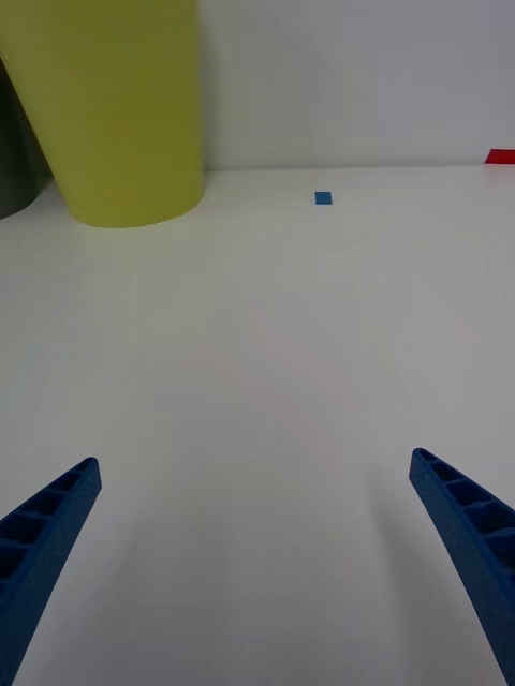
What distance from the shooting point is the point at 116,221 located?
1.442 ft

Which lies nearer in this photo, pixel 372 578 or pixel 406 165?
pixel 372 578

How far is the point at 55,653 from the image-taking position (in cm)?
15.6

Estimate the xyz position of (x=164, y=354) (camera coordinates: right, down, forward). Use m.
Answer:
(-0.060, 0.006, 0.286)

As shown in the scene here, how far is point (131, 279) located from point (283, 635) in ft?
0.953

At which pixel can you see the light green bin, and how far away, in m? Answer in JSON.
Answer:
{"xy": [119, 108], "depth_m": 0.367}

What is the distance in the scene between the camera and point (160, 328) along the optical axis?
30.9 cm

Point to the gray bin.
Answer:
(14, 161)

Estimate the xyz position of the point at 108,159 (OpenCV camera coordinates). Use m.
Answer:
(-0.136, -0.177, 0.395)

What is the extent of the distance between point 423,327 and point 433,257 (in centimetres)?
10.7

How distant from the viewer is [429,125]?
534 mm

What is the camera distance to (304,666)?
0.150 meters

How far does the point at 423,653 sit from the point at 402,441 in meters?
0.096

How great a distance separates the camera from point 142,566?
0.179 m

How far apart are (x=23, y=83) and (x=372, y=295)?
1.129ft

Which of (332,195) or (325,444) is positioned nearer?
(325,444)

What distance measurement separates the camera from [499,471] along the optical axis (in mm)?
206

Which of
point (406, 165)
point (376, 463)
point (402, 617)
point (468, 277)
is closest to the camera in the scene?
point (402, 617)

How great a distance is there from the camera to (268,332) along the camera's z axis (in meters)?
0.299
